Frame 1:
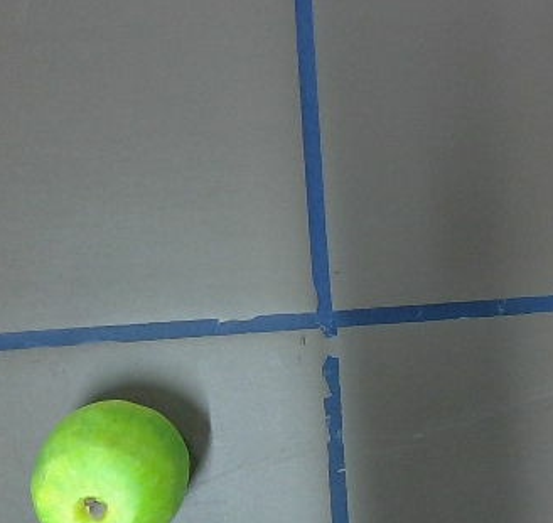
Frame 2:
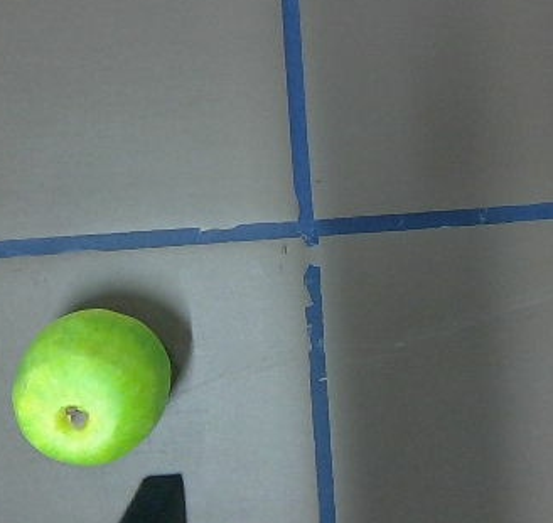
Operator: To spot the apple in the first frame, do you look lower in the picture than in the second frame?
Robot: yes
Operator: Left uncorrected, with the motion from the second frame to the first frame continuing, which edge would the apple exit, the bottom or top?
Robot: bottom
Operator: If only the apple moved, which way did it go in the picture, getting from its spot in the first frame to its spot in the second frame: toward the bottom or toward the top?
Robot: toward the top
